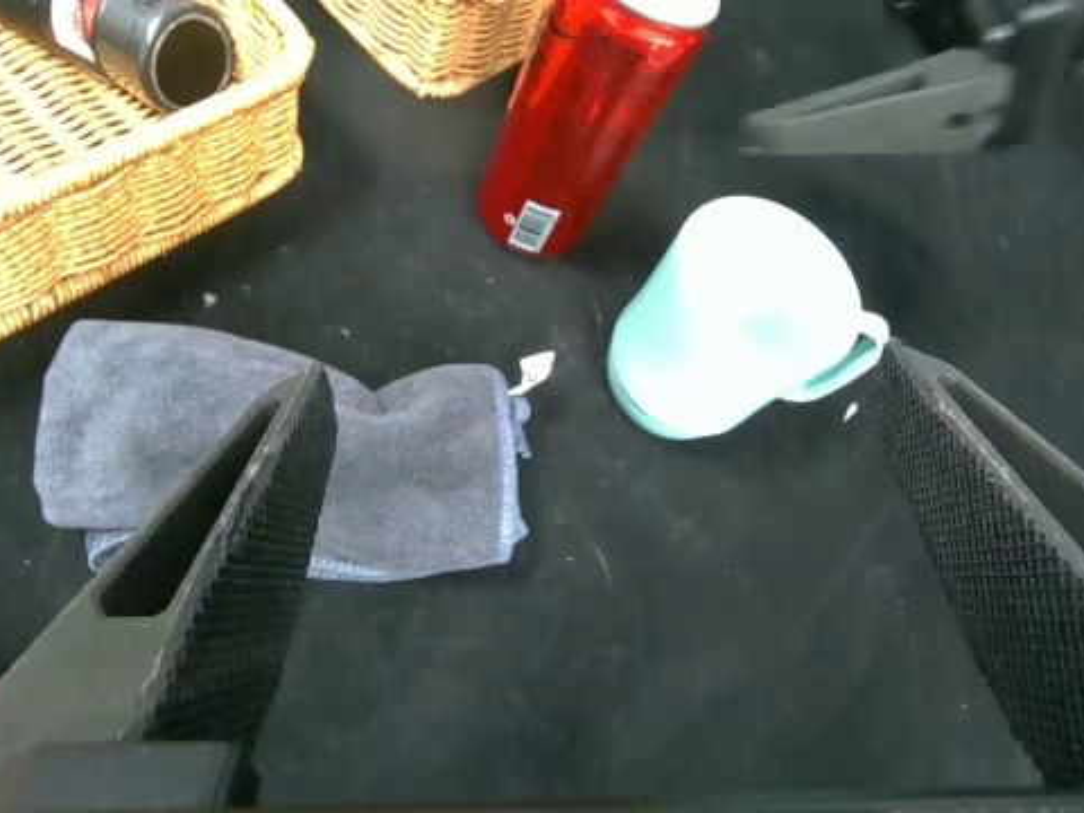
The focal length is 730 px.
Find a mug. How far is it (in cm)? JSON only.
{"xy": [746, 330], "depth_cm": 27.7}
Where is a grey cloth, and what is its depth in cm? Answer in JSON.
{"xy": [154, 385], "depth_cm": 23.7}
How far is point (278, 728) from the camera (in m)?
0.254
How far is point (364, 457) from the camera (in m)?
0.255
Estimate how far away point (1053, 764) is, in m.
0.084
